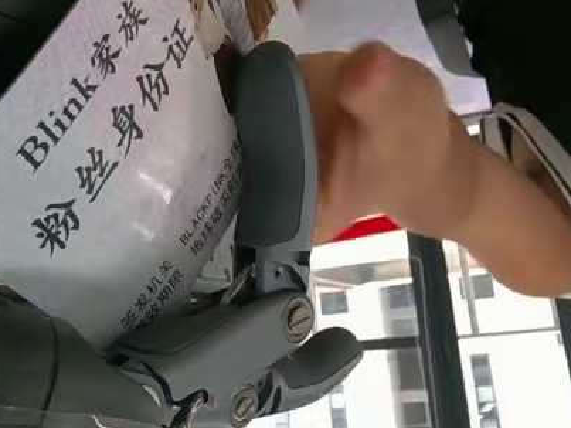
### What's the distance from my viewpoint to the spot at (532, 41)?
Somewhere near 76 centimetres.

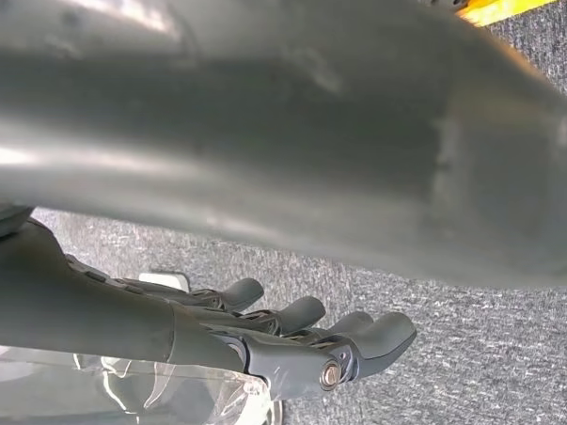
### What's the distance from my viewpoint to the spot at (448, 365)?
Somewhere near 68 centimetres.

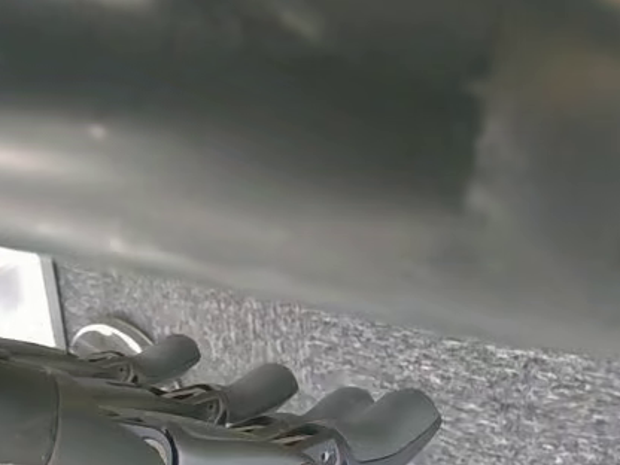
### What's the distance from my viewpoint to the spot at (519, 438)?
Somewhere near 72 centimetres.

